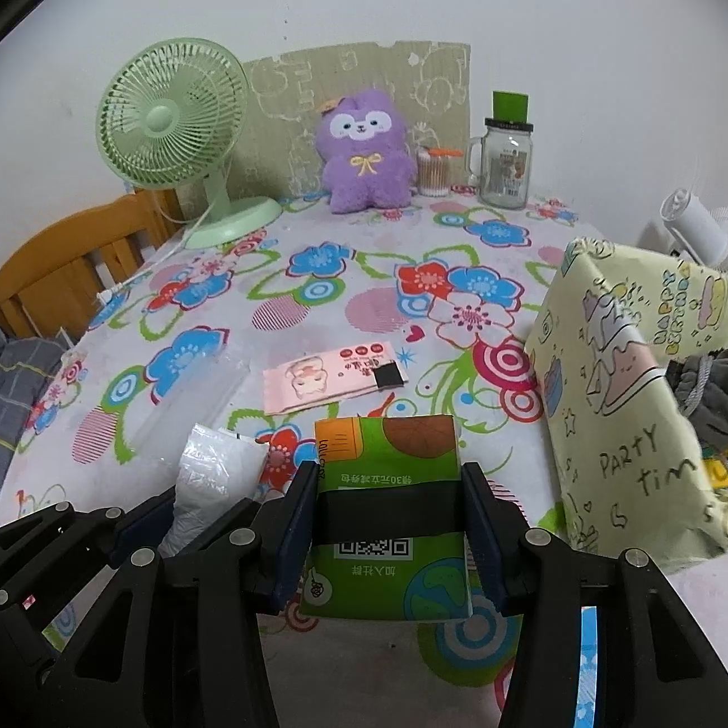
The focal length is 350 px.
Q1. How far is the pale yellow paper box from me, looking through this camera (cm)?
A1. 10.8 cm

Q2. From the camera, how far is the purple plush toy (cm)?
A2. 41.2 cm

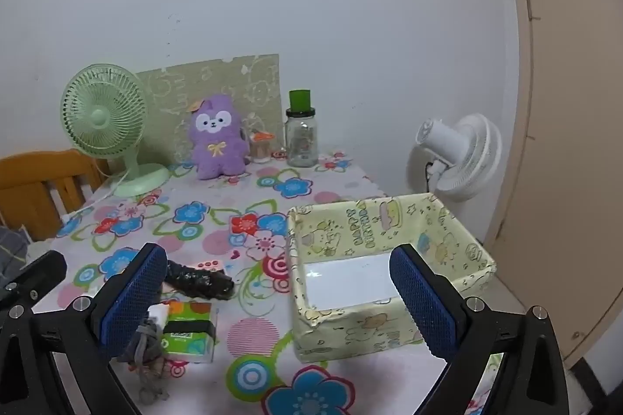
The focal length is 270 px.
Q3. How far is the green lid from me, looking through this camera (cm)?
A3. 61.0 cm

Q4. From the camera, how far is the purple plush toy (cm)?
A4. 63.0 cm

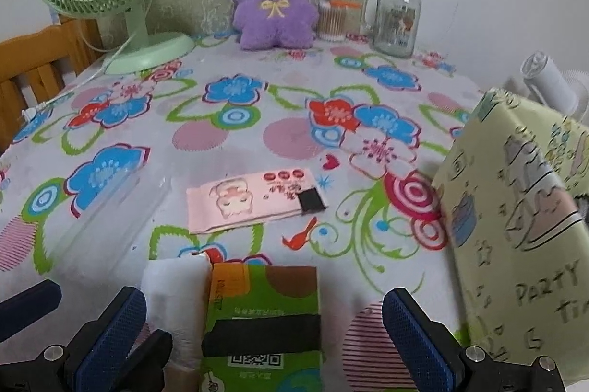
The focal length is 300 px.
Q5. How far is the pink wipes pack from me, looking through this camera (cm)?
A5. 19.6 cm

